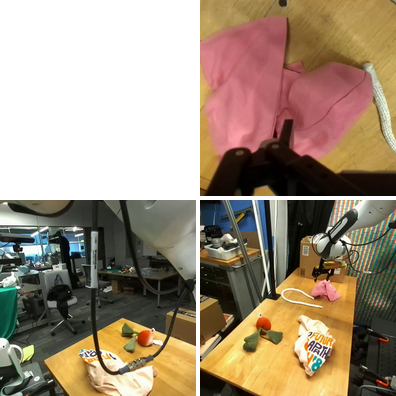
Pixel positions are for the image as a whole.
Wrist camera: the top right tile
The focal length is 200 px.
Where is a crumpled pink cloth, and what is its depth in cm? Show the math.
Position in the image: (249, 90)
Opposite edges: (206, 100), (370, 76)
Apparent size = √((370 − 206)² + (100 − 76)²) = 166 px
True size ≈ 21.5 cm
Distance from the camera = focal length × true size ÷ apparent size = 200 × 21.5 ÷ 166 = 25.9 cm
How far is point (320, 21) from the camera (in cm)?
25.0
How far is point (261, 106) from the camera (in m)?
0.25
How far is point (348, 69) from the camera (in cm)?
23.9
